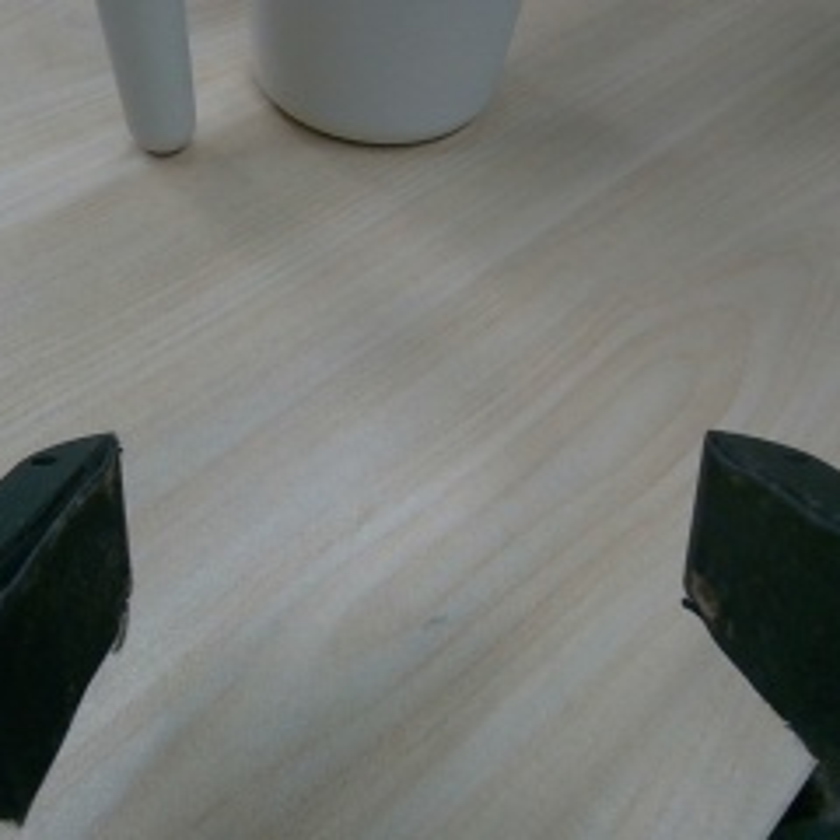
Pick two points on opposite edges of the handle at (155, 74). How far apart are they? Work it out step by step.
Physical span ≈ 1.7 cm
Edges: (118, 79), (191, 70)
Apparent span = √((191 - 118)² + (79 - 70)²) = 74 px
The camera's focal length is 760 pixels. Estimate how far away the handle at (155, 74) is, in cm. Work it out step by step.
Depth = focal length × physical span / apparent span = 760 × 1.7 / 74 = 17.5 cm
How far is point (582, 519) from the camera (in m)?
0.15
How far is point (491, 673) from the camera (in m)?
0.13
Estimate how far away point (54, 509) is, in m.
0.08
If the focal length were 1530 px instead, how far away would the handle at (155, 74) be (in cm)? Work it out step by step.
Depth = focal length × physical span / apparent span = 1530 × 1.7 / 74 = 35.1 cm
